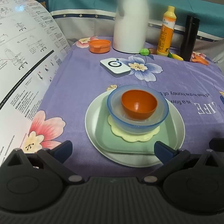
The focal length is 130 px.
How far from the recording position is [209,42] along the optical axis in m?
0.467

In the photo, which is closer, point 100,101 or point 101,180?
point 101,180

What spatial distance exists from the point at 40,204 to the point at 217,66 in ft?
2.927

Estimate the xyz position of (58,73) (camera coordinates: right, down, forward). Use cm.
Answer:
(-17.0, -12.1, 37.1)

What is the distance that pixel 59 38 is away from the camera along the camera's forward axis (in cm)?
49.9

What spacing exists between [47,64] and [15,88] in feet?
0.546

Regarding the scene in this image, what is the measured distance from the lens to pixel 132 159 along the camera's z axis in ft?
0.611

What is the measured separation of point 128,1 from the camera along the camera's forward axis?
33.8cm

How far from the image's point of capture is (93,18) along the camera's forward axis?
1.646 ft

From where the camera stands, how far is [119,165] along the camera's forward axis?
18.6cm

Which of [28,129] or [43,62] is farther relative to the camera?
[43,62]

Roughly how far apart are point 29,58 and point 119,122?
338 mm

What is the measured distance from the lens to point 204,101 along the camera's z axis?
30.4 centimetres

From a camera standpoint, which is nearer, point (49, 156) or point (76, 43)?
point (49, 156)

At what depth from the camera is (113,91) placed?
0.748ft

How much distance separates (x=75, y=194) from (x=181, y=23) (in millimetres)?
708

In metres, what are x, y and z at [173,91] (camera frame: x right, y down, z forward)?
(0.170, -0.056, 0.321)
